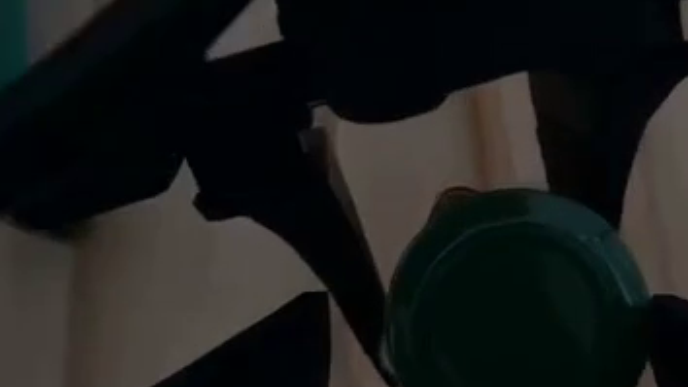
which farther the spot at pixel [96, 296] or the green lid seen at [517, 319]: the spot at pixel [96, 296]
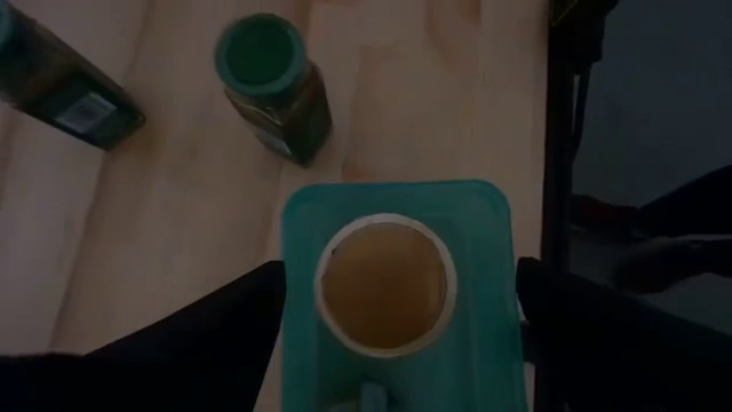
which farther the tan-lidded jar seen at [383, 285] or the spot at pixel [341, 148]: the spot at pixel [341, 148]
